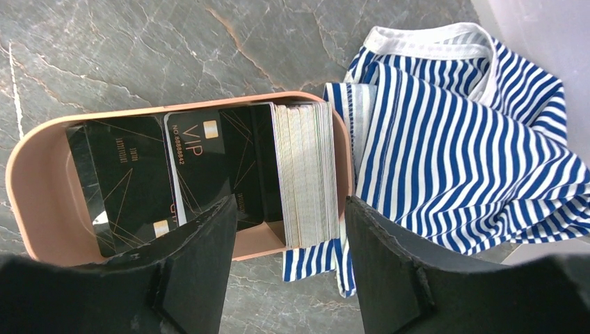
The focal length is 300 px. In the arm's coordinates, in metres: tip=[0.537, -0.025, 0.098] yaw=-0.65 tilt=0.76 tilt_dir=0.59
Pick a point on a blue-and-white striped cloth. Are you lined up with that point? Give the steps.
Blue-and-white striped cloth: at (469, 173)
Going straight down, the gripper lands at: (278, 189)
Gap right in the image ~ 0.145 m
Gap up in the image ~ 0.001 m
Image right, in the arm's axes = (cos(yaw), sin(yaw)) = (cos(-0.65), sin(-0.65)) = (0.796, -0.605)
Image up, in the arm's axes = (-sin(yaw), cos(yaw)) = (0.605, 0.796)
Move = gap right * image right + gap up * image up = 0.145 * (0.796, -0.605) + 0.001 * (0.605, 0.796) = (0.116, -0.087) m
New position = tip + move = (0.537, -0.025) + (0.116, -0.087) = (0.653, -0.112) m
Distance to move = sqrt(0.116**2 + (-0.087)**2) = 0.145 m
Lined up (within 0.02 m)? 0.145 >= 0.02, so no
